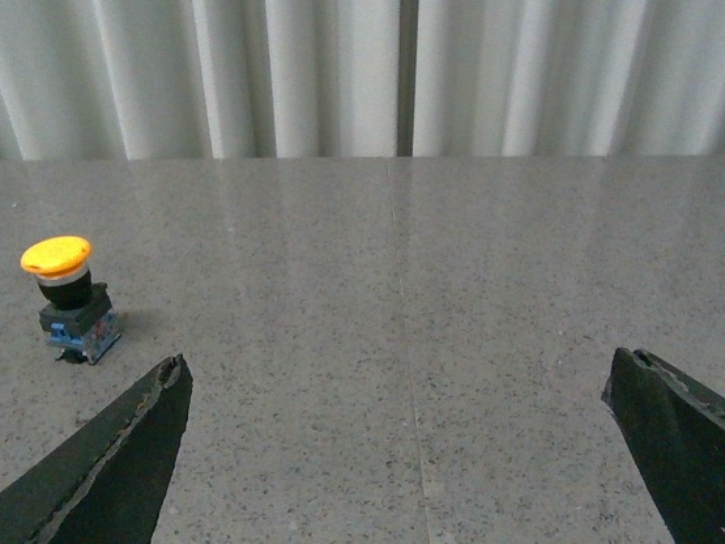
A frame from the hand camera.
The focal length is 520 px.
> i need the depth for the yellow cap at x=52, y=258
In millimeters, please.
About 309 mm.
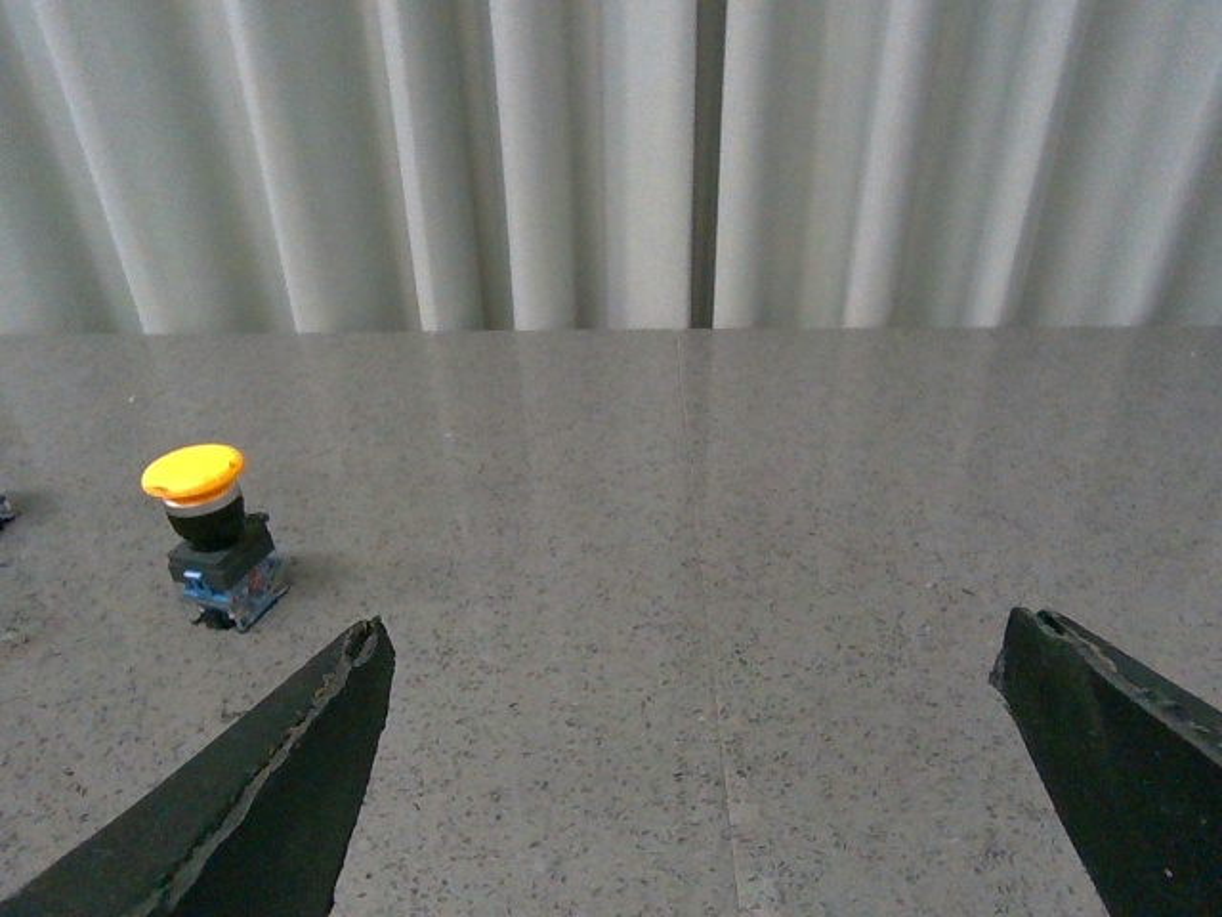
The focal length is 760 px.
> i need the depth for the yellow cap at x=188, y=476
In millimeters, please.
About 309 mm.
